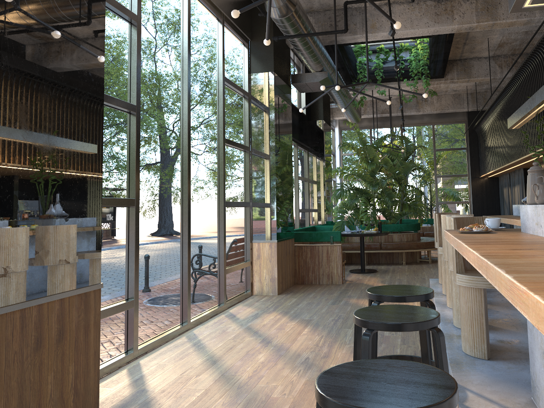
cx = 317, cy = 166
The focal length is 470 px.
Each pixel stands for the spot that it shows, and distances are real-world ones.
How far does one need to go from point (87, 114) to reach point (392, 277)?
21.0 ft

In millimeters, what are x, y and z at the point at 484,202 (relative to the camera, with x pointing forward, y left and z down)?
(13904, -4947, 1073)

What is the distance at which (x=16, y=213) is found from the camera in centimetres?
237

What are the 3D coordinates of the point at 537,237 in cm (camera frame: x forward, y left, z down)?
(217, -101, 33)

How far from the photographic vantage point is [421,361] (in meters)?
3.04

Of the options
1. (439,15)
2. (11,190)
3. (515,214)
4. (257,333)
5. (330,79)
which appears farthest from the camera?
(330,79)

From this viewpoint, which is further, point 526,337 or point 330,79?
point 330,79

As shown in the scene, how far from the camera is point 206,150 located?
5633 millimetres

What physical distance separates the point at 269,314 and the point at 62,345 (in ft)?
10.1

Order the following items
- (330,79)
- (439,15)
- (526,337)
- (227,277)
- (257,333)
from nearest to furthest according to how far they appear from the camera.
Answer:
(526,337)
(257,333)
(227,277)
(439,15)
(330,79)

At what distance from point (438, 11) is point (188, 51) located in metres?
4.14

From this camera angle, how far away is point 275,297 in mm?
6605

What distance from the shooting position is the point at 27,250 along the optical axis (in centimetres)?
242

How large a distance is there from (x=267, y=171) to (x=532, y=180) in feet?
15.7

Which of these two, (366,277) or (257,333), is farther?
(366,277)

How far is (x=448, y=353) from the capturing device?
3404 mm

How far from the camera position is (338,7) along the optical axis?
760 centimetres

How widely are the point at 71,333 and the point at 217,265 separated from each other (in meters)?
3.12

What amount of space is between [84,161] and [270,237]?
417 cm

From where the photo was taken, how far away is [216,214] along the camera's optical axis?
5.84 metres

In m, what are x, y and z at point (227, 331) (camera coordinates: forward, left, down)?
(4.79, 0.91, 1.68)

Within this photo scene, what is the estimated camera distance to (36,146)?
2514mm

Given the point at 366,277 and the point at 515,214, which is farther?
the point at 366,277
